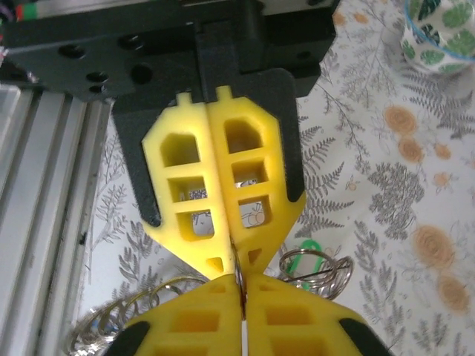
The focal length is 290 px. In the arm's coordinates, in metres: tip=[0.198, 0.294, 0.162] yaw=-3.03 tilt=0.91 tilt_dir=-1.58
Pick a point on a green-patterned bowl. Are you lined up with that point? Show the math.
Green-patterned bowl: pixel (439, 51)
Where the gripper would land, going straight down: (213, 308)
Error right in the picture ≈ 0.240 m
Error up in the picture ≈ 0.253 m
Picture right, in the arm's axes = (cos(yaw), sin(yaw)) = (cos(-3.03), sin(-3.03)) = (-0.994, -0.111)
Picture up, in the arm's axes = (-sin(yaw), cos(yaw)) = (0.111, -0.994)
Move = error right × picture right + error up × picture up = 0.240 × (-0.994, -0.111) + 0.253 × (0.111, -0.994) = (-0.210, -0.278) m
New position = tip + move = (0.198, 0.294) + (-0.210, -0.278) = (-0.012, 0.016) m
Length of the move = √((-0.210)² + (-0.278)²) = 0.348 m
Lined up (within 0.02 m)? 0.348 ≥ 0.02, so no
